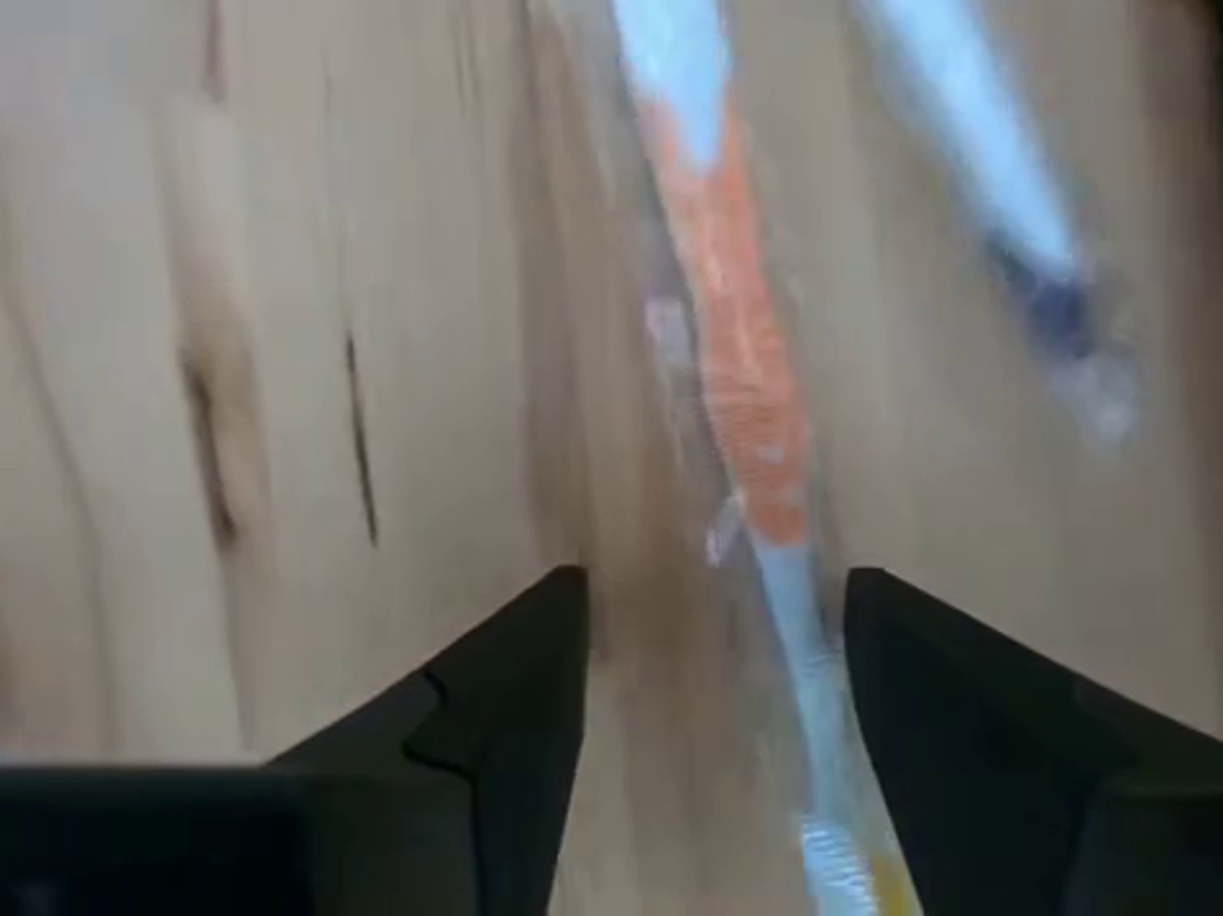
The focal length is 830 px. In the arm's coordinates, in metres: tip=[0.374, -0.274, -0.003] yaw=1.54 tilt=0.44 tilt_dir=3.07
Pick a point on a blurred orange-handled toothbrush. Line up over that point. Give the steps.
Blurred orange-handled toothbrush: at (745, 482)
Where the gripper would land: (715, 597)
Offset right in the picture ~ 0.005 m
Offset up in the picture ~ 0.016 m
Picture right, in the arm's axes = (cos(yaw), sin(yaw)) = (cos(1.54), sin(1.54)) = (0.031, 1.000)
Picture up, in the arm's axes = (-sin(yaw), cos(yaw)) = (-1.000, 0.031)
Move = offset right * picture right + offset up * picture up = 0.005 * (0.031, 1.000) + 0.016 * (-1.000, 0.031) = (-0.016, 0.005) m
Goal = tip + move = (0.374, -0.274) + (-0.016, 0.005) = (0.358, -0.269) m
Length of the move = sqrt((-0.016)**2 + 0.005**2) = 0.017 m
Lined up before moving (within 0.02 m)? 0.017 < 0.02, so yes
